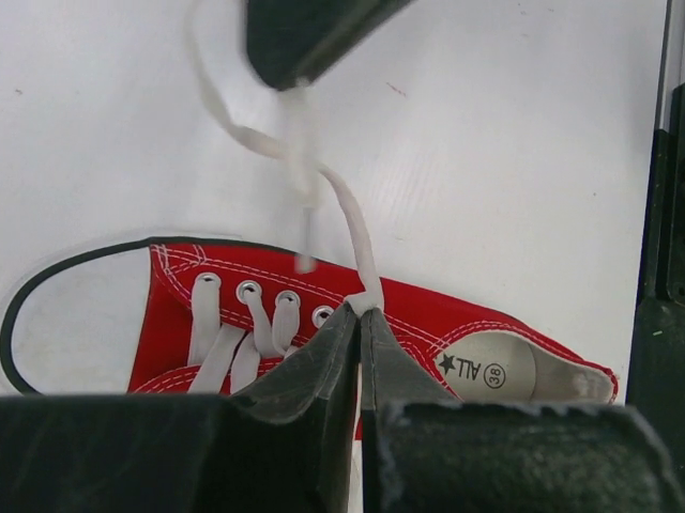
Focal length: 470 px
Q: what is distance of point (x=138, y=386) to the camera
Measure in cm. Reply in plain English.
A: The photo places point (x=138, y=386) at a depth of 17.2 cm.
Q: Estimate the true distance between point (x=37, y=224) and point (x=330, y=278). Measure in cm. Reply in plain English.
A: Between point (x=37, y=224) and point (x=330, y=278), the distance is 13.0 cm.
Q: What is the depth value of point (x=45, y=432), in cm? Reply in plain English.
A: From the viewpoint of this photo, point (x=45, y=432) is 3.4 cm away.
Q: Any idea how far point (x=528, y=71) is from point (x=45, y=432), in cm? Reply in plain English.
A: In the real scene, point (x=528, y=71) and point (x=45, y=432) are separated by 36.2 cm, point to point.
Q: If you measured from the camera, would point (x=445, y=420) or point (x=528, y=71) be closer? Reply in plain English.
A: Weighing point (x=445, y=420) against point (x=528, y=71) for camera distance, the nearer is point (x=445, y=420).
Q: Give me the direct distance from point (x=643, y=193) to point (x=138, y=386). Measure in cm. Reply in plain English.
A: Going straight from point (x=643, y=193) to point (x=138, y=386) covers 35.8 cm.
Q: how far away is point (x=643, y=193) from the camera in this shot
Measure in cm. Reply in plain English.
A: Looking through the camera, point (x=643, y=193) is about 33.7 cm away.
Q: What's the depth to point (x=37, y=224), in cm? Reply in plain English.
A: Point (x=37, y=224) has a depth from the camera of 21.2 cm.
